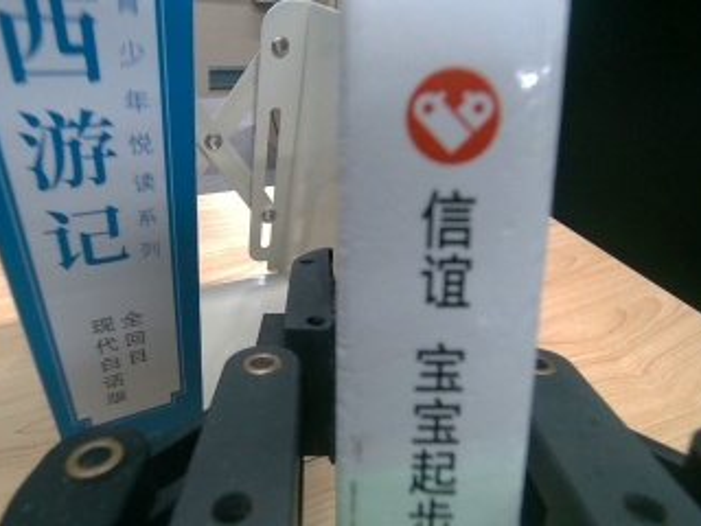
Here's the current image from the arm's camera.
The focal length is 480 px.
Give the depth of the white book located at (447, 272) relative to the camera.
4.6 centimetres
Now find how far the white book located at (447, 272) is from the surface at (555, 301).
34.2 centimetres
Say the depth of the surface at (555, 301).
35.7 centimetres
